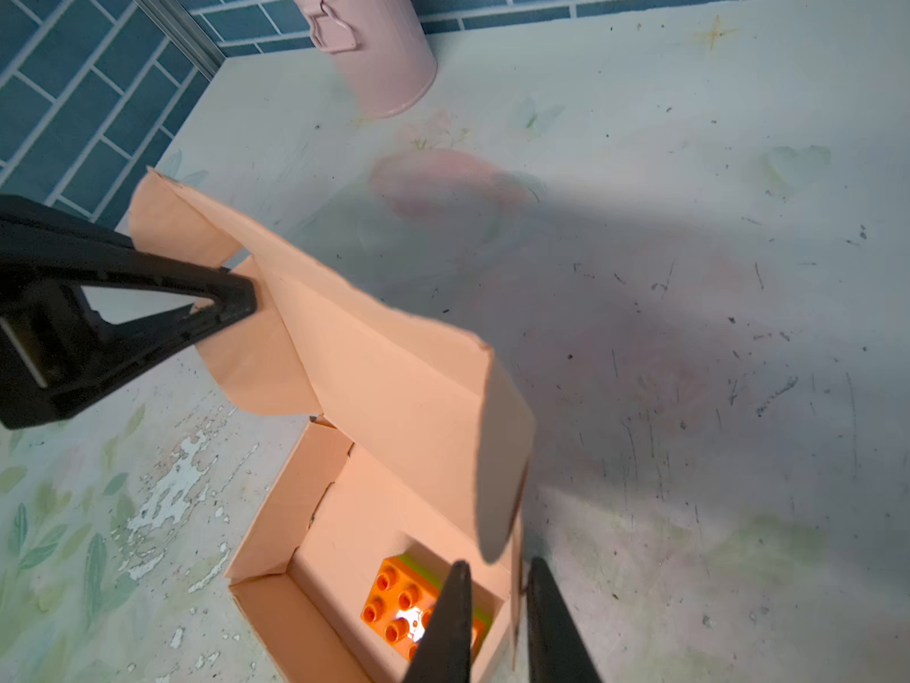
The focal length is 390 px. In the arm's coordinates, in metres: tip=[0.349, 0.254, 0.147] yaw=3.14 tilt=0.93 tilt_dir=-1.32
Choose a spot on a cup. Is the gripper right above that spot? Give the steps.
Cup: pixel (379, 59)
Going straight down, the gripper lands at: (568, 561)
Gap right in the image ≈ -0.129 m
Gap up in the image ≈ 0.391 m
Image right, in the arm's axes = (cos(yaw), sin(yaw)) = (cos(3.14), sin(3.14)) = (-1.000, 0.002)
Image up, in the arm's axes = (-sin(yaw), cos(yaw)) = (-0.002, -1.000)
Move = gap right × image right + gap up × image up = -0.129 × (-1.000, 0.002) + 0.391 × (-0.002, -1.000) = (0.128, -0.391) m
Goal = tip + move = (0.349, 0.254) + (0.128, -0.391) = (0.477, -0.137) m
Distance to move = √(0.128² + (-0.391)²) = 0.411 m
Lined up (within 0.02 m)? 0.411 ≥ 0.02, so no
